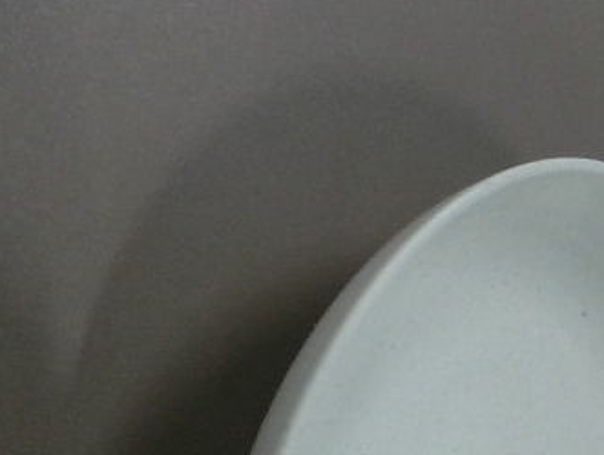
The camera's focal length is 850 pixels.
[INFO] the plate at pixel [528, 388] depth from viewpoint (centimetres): 24.2
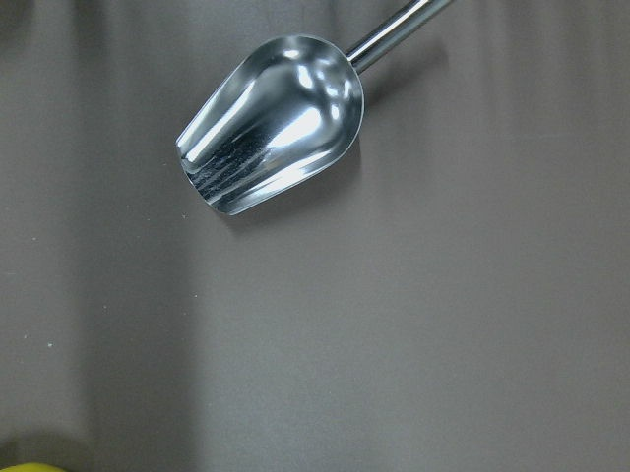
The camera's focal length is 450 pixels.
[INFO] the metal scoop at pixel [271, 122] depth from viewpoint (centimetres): 33.5
